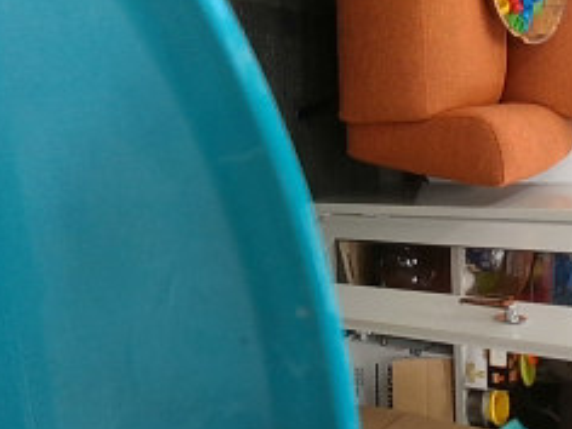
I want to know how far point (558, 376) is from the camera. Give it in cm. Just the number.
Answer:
195
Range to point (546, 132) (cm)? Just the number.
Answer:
192
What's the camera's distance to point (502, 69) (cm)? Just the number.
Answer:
201
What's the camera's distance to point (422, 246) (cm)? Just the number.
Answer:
200
